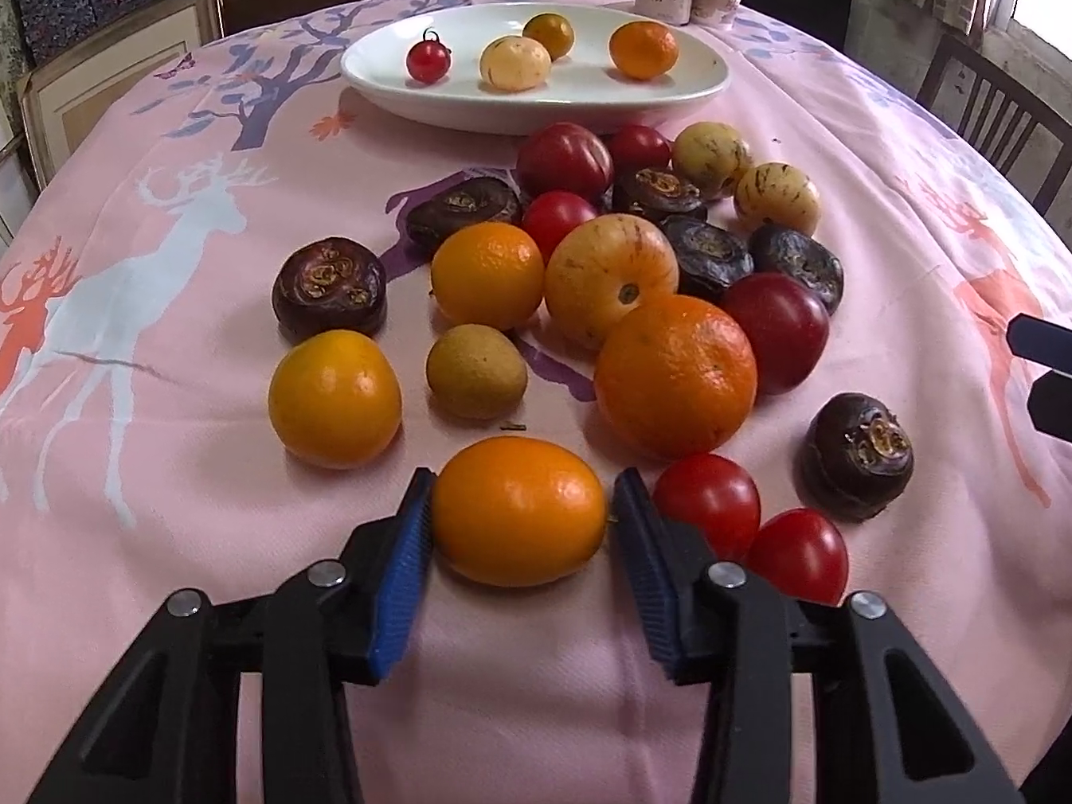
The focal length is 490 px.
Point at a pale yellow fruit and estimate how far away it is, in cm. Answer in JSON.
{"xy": [476, 373], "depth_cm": 13.3}
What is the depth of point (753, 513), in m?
0.105
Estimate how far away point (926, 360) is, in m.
0.156
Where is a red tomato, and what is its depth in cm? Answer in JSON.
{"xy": [706, 492], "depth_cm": 10.6}
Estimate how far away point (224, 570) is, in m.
0.107
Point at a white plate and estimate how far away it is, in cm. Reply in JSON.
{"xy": [600, 107], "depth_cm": 20.0}
